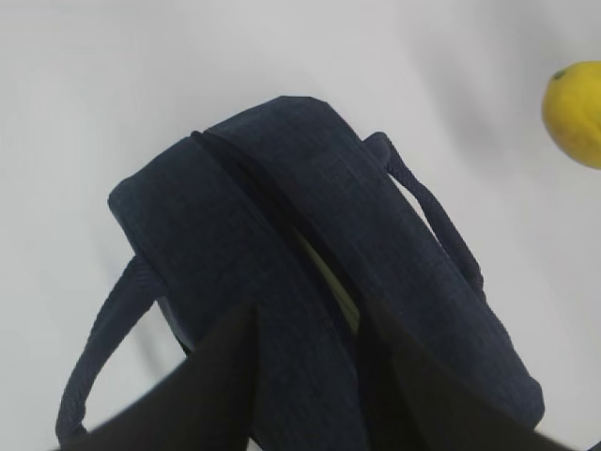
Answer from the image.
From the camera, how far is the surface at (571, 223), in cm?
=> Somewhere near 42.2 cm.
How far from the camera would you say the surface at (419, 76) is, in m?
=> I'd say 0.416 m.
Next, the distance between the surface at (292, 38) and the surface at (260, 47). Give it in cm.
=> Somewhere around 3.0 cm.
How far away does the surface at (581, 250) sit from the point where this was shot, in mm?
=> Roughly 420 mm from the viewpoint.
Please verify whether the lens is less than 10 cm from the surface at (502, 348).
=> no
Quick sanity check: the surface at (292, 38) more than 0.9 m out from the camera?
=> no
